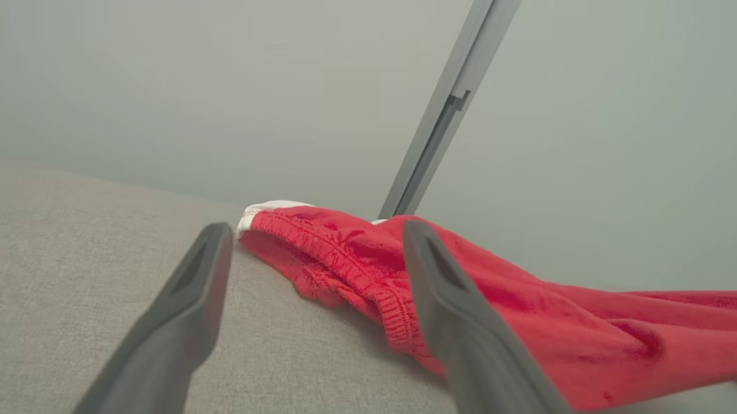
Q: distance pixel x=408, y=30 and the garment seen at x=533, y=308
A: 459mm
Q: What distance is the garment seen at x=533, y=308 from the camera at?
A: 294mm
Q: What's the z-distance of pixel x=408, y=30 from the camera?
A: 620mm
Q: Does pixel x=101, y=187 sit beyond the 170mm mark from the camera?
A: Yes
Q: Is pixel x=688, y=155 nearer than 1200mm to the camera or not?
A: Yes
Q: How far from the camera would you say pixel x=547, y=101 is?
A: 748mm
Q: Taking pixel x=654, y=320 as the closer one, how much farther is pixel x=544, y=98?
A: 444mm
